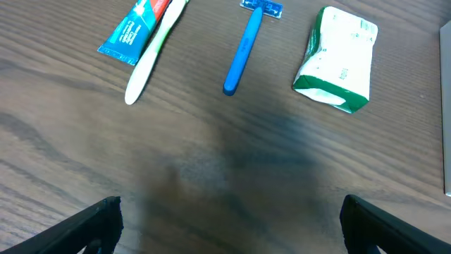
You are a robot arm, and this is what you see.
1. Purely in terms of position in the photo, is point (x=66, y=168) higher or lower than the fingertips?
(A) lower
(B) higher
B
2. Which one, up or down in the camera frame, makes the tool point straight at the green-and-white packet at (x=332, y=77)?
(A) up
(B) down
A
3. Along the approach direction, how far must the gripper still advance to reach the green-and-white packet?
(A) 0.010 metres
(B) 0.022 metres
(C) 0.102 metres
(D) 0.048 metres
C
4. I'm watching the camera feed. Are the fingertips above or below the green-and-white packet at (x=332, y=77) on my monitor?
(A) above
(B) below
B
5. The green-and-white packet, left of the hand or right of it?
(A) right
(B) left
A
